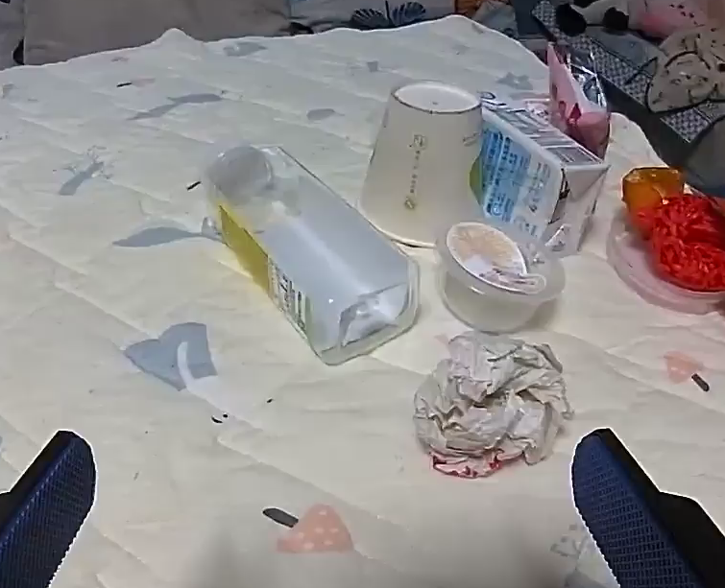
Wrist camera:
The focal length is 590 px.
**How far is the spot at pixel [651, 73] beyond the spot at pixel [251, 404] as seen from the camera?**
873mm

**Does the spot at pixel [467, 200] appear closer to the camera than the spot at pixel [40, 438] in this picture?**
No

**distance from camera to the spot at pixel [104, 378]?**
258mm

**Need depth of the spot at pixel [539, 484] from the camera.**
229mm

**From the camera, how far is the spot at pixel [565, 219]?**
328mm

